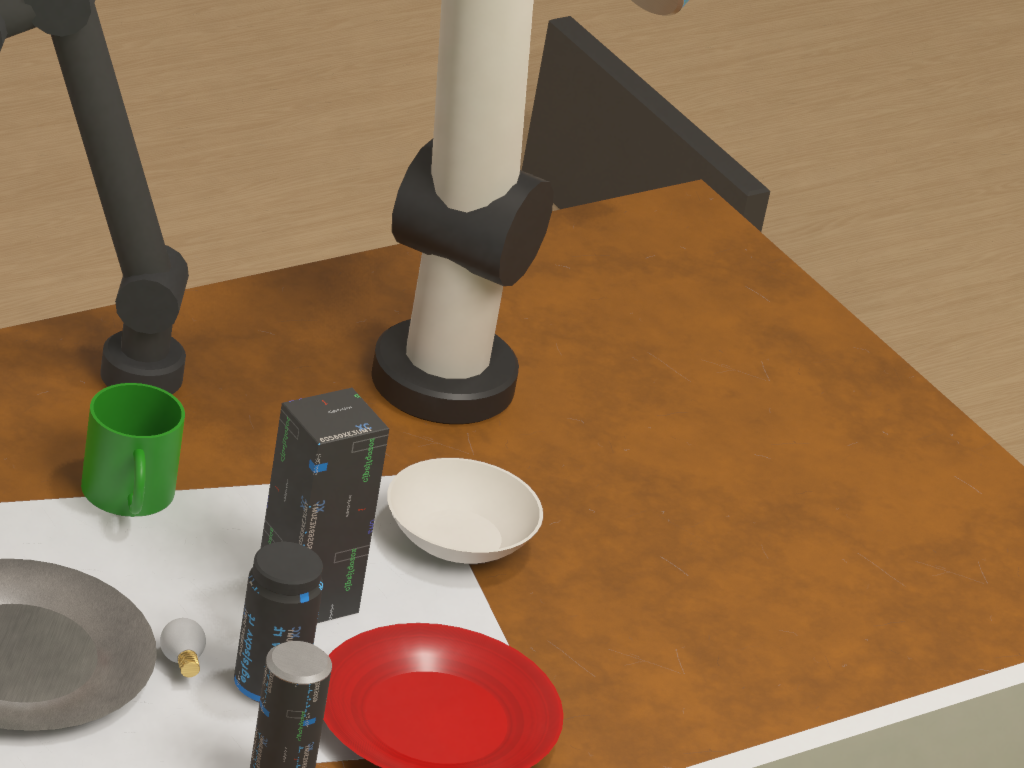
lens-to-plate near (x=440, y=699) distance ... 3.27 metres.
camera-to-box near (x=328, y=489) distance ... 3.25 metres.
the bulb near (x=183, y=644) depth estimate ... 3.23 metres.
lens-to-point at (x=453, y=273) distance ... 3.55 metres.
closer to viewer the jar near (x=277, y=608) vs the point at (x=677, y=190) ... The jar near (x=277, y=608).
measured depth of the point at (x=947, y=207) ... 5.40 metres.
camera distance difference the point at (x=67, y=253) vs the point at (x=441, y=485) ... 1.46 metres.
